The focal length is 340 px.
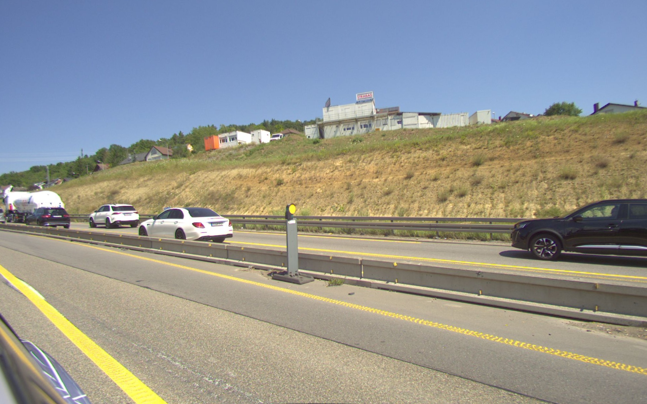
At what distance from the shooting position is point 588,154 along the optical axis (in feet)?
57.0

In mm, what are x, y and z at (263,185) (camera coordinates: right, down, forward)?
(-5131, -1379, 31129)

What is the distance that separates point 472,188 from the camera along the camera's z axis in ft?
61.2

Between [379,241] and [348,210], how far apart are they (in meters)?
7.66

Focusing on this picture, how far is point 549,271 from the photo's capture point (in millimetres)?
7121

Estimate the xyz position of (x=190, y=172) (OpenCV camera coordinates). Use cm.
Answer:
(-1725, -370, 4535)

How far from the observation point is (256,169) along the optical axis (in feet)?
117

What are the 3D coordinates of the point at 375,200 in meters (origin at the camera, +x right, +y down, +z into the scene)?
(3.64, -0.03, 21.58)

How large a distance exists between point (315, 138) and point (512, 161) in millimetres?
44136

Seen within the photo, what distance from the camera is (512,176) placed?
59.2 ft

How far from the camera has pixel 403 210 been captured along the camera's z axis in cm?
1899

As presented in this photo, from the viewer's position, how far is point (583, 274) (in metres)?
6.81

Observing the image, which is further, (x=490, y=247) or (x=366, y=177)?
(x=366, y=177)

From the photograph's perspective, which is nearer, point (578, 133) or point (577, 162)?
point (577, 162)

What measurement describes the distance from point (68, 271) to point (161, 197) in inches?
1368

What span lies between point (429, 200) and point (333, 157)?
1250 centimetres

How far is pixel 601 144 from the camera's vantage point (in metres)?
17.7

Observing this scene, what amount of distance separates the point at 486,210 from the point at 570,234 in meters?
8.41

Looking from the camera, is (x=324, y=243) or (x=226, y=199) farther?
(x=226, y=199)

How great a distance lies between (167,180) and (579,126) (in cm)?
4459

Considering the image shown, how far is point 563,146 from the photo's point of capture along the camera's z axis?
739 inches

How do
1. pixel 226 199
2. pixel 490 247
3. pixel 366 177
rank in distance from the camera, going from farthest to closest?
pixel 226 199
pixel 366 177
pixel 490 247

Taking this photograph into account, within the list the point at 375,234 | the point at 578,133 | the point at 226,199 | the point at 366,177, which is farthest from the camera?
the point at 226,199
